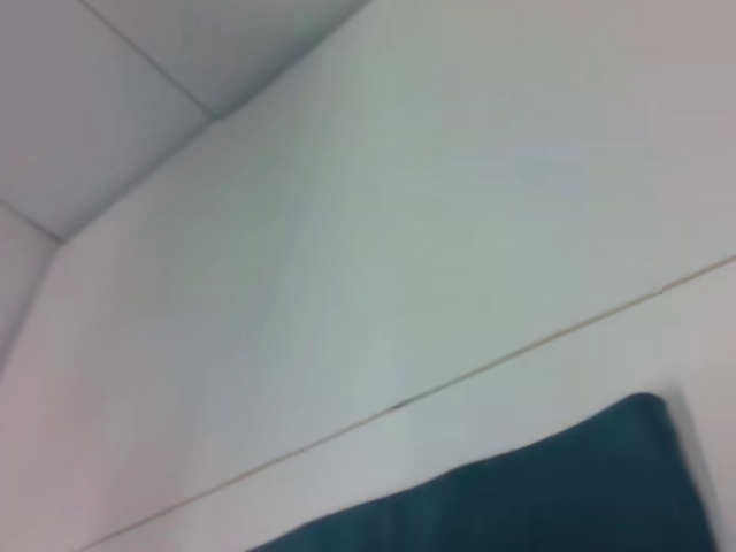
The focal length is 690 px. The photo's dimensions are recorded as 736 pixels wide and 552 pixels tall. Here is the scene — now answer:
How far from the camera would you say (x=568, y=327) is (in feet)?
1.20

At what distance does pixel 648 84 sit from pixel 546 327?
172 mm

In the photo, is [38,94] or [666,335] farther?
[38,94]

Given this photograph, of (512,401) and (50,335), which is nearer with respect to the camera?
(512,401)

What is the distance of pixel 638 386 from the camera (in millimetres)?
319

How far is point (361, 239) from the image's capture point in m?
0.55

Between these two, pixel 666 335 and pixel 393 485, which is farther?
pixel 393 485

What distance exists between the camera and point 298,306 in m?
0.55

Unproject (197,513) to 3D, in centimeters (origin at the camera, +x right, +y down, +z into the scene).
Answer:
(-12.2, 16.1, 48.2)

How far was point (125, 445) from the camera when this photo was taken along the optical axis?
1.981 ft

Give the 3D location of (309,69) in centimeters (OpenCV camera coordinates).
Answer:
(-7.9, -25.1, 84.2)

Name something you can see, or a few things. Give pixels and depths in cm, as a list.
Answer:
- blue shirt (541,495): 31.3 cm

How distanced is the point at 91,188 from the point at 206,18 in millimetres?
322

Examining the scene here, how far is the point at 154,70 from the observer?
898mm

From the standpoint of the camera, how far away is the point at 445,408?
386 millimetres

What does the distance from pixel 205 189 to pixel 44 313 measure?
0.32 m

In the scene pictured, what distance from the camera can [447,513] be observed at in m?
0.34

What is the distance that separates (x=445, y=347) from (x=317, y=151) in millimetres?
340
